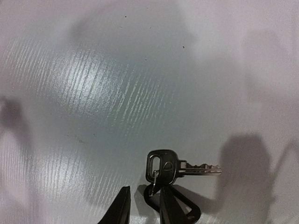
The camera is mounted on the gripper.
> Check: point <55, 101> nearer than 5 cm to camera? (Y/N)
N.
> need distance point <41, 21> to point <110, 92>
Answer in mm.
112 mm.
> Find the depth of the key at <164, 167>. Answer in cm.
9.9 cm.
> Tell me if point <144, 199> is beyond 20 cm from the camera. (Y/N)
N.
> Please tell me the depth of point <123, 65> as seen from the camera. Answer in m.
0.107 m.
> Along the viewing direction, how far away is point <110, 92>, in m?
0.107 m.
